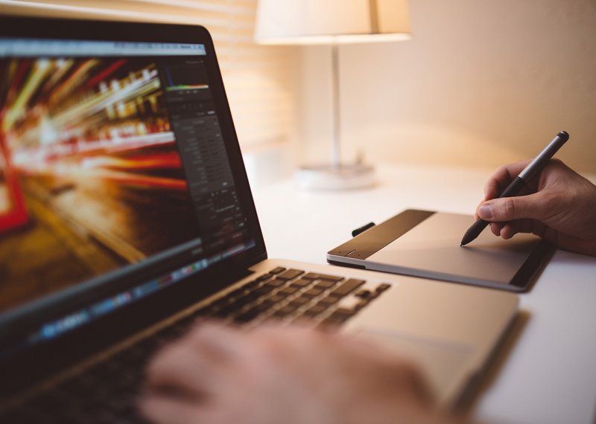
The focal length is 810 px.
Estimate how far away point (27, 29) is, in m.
0.634
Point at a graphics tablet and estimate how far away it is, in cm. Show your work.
Pixel: (445, 252)
Edge pixels: (327, 252), (546, 261)
Span in pixels = √((546 - 327)² + (261 - 252)²) = 219 px
Actual span ≈ 22.3 cm
Distance from the camera = focal length · actual span / span in pixels = 810 · 22.3 / 219 = 82.5 cm
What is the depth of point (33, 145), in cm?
62.9
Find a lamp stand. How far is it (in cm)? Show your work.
Pixel: (336, 167)
Edge pixels: (336, 42), (336, 188)
Span in pixels = 188 - 42 = 146 px
Actual span ≈ 21.3 cm
Distance from the camera = focal length · actual span / span in pixels = 810 · 21.3 / 146 = 118.2 cm
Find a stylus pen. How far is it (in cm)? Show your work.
Pixel: (521, 181)
Edge pixels: (461, 244), (565, 132)
Span in pixels = √((565 - 461)² + (244 - 132)²) = 153 px
Actual span ≈ 16.0 cm
Distance from the camera = focal length · actual span / span in pixels = 810 · 16.0 / 153 = 84.7 cm
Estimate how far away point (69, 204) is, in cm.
64.5
